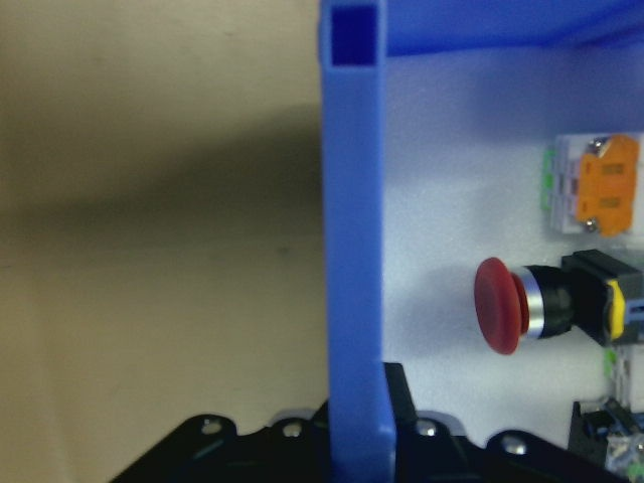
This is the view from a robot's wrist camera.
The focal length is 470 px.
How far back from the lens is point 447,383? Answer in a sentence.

Along the camera's viewing axis, point 447,383 is 13.5 cm out.

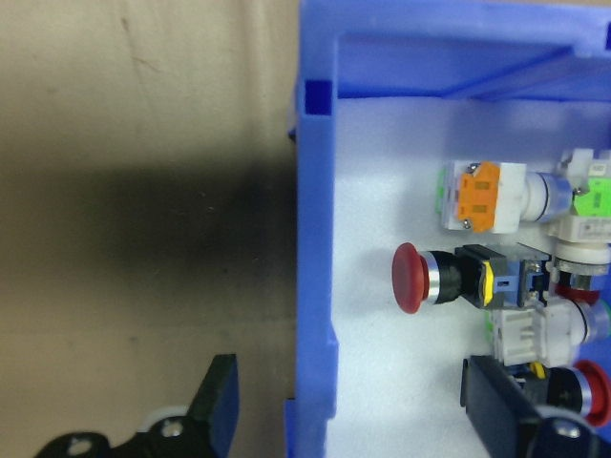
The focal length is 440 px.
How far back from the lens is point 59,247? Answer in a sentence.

Along the camera's viewing axis, point 59,247 is 27.0 cm out.

